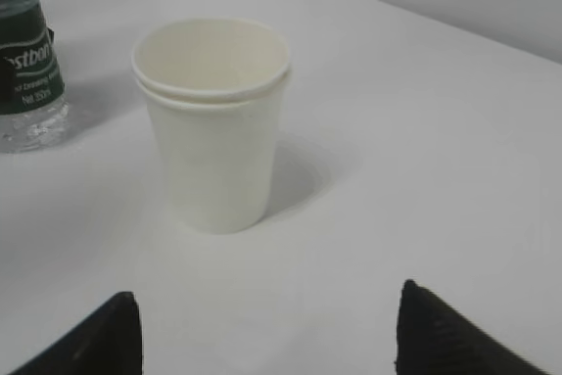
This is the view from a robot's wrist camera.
> If a tool sweeps the bottle near [13, 70] leftward in the camera image, does the bottle near [13, 70] get closer to the cup?
No
> Which side of the cup would I tap, left or right as seen in the image, to move it farther from the bottle near [13, 70]?
Left
